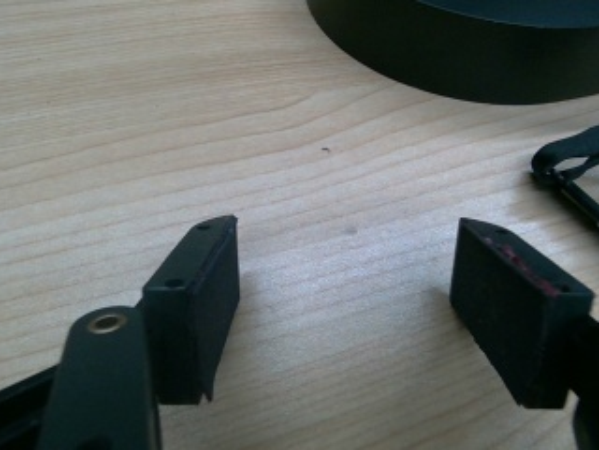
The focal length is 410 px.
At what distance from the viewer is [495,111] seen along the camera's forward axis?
141 millimetres

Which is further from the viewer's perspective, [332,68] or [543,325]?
[332,68]

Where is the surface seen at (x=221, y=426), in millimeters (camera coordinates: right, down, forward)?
(-17, 45, 91)

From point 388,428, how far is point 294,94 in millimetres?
109

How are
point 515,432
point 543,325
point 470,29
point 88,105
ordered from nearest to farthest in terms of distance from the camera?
point 543,325
point 515,432
point 470,29
point 88,105

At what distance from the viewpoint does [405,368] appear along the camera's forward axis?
9.7cm

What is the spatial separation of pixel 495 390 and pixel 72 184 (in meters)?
0.131

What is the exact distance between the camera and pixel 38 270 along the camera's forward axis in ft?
0.364

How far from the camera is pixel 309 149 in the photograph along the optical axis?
0.132 m

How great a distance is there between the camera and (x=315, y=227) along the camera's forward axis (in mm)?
117

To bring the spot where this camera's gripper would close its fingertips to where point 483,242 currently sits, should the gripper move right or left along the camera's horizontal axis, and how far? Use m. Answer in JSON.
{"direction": "right", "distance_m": 0.024}

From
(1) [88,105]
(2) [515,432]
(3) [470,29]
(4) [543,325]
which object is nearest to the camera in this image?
(4) [543,325]

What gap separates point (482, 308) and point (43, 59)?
173 millimetres

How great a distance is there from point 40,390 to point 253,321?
0.050m

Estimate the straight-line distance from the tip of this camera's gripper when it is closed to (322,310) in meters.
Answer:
0.018

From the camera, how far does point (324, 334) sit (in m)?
0.102

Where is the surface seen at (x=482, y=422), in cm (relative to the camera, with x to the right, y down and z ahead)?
(4.2, 4.5, 9.1)

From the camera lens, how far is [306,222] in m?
0.118

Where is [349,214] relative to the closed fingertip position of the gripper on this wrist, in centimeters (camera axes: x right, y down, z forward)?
(0.3, -1.1, 0.6)

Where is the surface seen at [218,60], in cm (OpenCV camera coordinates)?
(-3.1, -6.2, 15.5)

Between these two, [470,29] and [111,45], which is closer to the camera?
[470,29]

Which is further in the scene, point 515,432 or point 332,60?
point 332,60

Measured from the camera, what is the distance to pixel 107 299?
10.7 centimetres

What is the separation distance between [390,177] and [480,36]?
0.050m

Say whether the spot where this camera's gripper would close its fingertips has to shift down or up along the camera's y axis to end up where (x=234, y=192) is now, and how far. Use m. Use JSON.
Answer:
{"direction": "up", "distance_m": 0.018}

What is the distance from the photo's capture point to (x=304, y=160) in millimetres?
130

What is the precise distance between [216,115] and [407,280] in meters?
0.084
